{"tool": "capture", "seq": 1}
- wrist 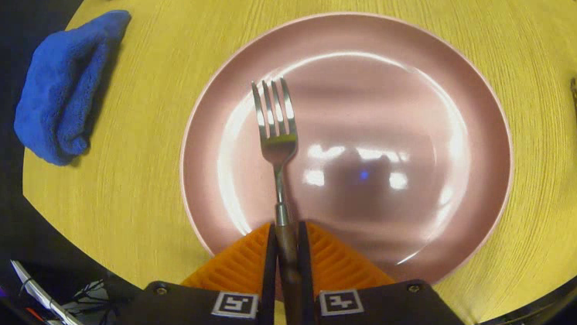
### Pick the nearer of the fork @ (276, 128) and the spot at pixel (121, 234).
The fork @ (276, 128).

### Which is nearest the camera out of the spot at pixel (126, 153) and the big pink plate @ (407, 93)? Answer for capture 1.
The big pink plate @ (407, 93).

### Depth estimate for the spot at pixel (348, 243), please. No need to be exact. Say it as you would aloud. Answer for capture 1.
One hundred thirty-six millimetres.

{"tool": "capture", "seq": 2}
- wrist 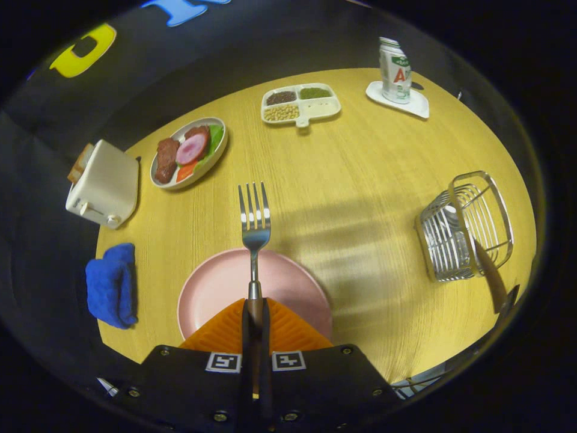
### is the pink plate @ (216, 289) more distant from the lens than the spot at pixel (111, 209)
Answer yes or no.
No.

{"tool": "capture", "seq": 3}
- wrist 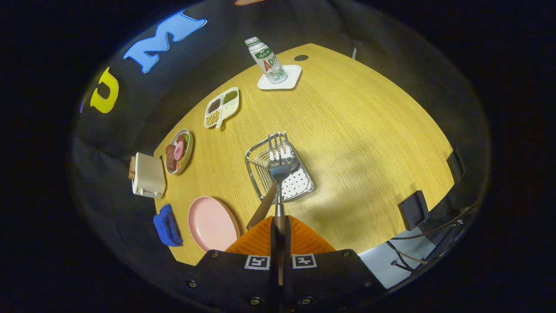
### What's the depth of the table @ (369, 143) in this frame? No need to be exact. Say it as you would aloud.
Two hundred twenty-six millimetres.

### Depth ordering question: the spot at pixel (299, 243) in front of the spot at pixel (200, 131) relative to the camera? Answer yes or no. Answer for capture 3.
Yes.

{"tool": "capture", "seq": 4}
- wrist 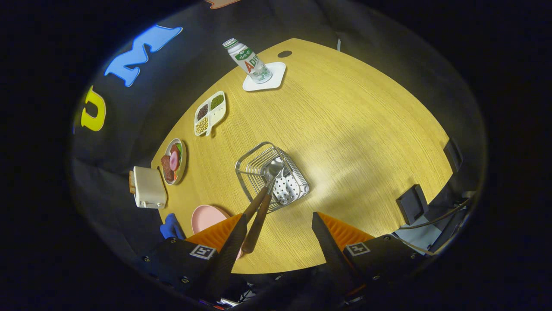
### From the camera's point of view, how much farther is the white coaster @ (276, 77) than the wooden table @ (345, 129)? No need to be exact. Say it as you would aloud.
Ninety millimetres.

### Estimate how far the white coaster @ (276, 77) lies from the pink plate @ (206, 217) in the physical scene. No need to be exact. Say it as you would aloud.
Four hundred seventy-one millimetres.

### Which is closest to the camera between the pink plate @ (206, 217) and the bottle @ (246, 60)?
The bottle.

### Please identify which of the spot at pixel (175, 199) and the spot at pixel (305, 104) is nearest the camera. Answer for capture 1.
The spot at pixel (305, 104).

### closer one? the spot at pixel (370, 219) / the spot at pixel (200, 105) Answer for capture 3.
The spot at pixel (370, 219).

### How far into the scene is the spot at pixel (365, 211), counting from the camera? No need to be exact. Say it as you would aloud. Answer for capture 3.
One hundred ninety-nine millimetres.

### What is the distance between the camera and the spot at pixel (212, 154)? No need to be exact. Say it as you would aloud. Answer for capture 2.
Two hundred ninety millimetres.

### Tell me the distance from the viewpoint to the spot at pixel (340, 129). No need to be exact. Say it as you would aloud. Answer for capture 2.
Two hundred eighty-nine millimetres.

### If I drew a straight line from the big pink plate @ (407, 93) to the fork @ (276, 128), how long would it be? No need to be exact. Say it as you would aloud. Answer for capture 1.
Eighty-one millimetres.

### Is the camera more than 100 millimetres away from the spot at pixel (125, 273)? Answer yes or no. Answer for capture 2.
Yes.

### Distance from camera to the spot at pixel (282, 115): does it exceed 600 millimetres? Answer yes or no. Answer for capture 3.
No.

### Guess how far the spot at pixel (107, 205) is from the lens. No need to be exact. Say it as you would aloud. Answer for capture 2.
Two hundred fifty-six millimetres.

